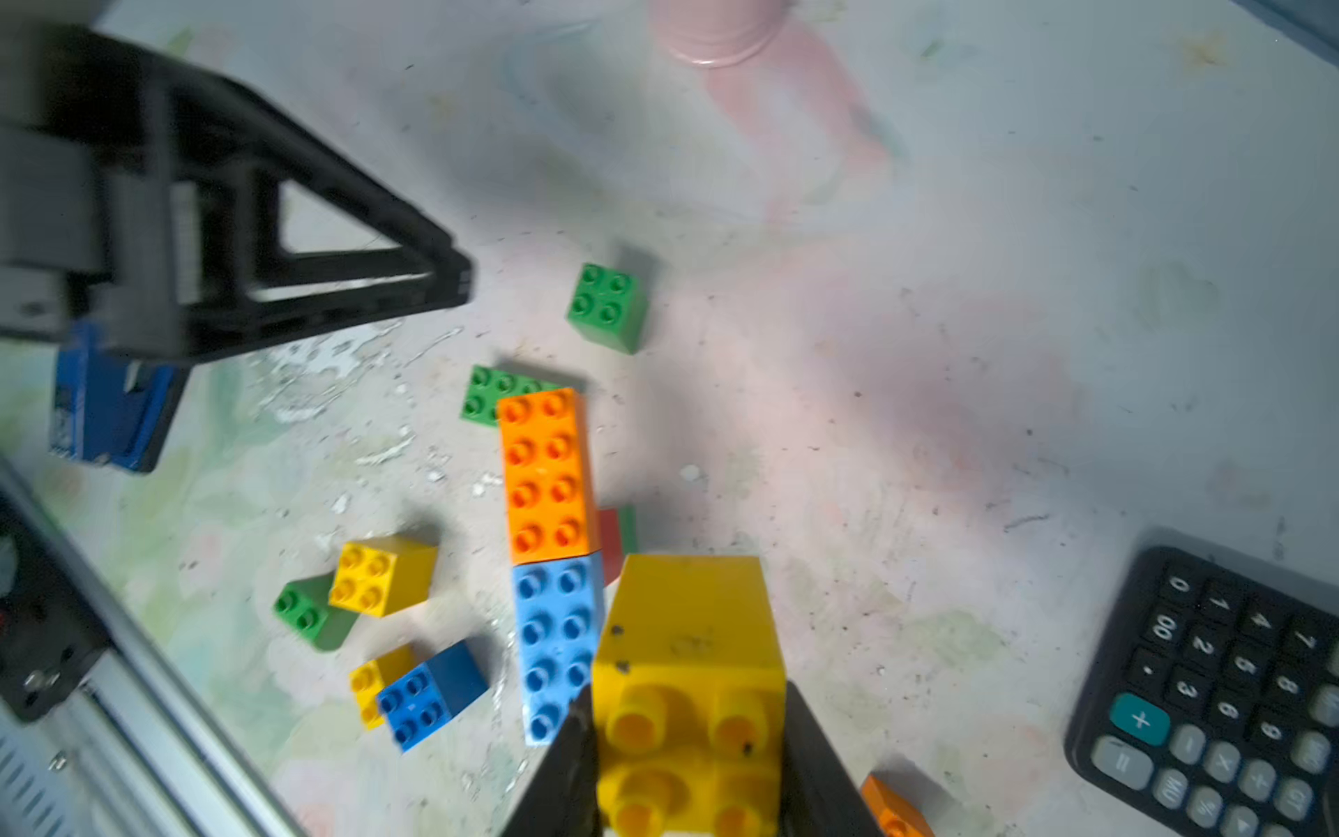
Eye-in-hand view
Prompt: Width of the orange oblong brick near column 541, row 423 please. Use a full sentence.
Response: From the image, the width of the orange oblong brick near column 541, row 423 is estimated at 1.4 inches.

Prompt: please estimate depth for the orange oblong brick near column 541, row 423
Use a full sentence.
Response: From where the picture was taken, the orange oblong brick near column 541, row 423 is about 7.6 inches away.

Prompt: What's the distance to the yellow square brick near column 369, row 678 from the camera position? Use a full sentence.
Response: Along the camera's viewing axis, the yellow square brick near column 369, row 678 is 10.2 inches out.

